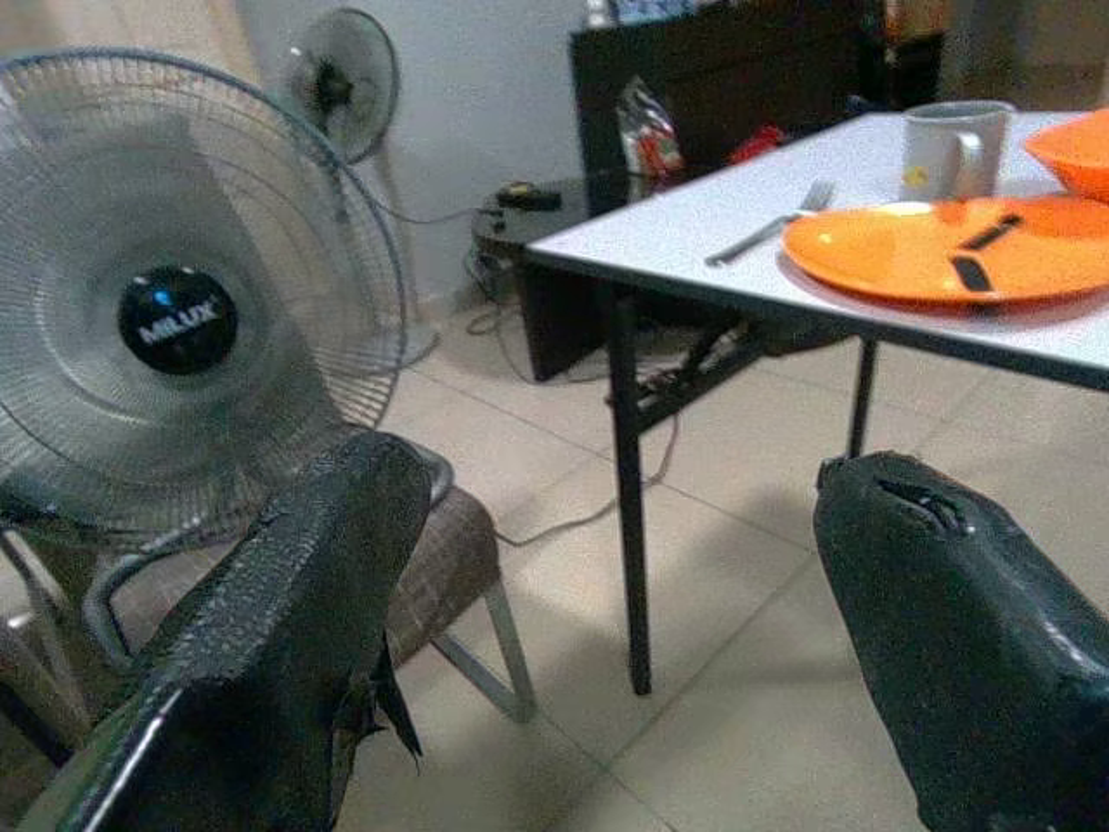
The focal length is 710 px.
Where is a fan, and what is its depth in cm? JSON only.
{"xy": [174, 312], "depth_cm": 61.5}
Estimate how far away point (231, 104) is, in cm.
65.1
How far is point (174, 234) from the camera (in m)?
0.627
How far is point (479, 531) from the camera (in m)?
0.846
